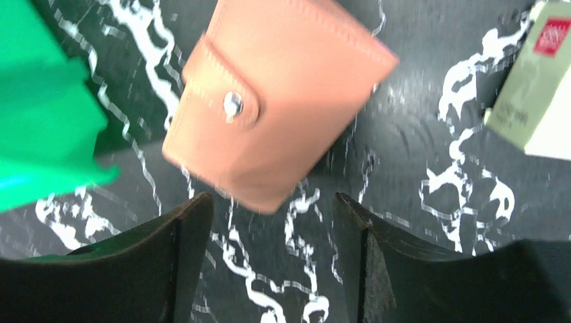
Prompt: Quick one: fingertip distance to the wallet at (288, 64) (cm)? A rough figure will do. Tell me briefly.
Response: I estimate 7 cm.

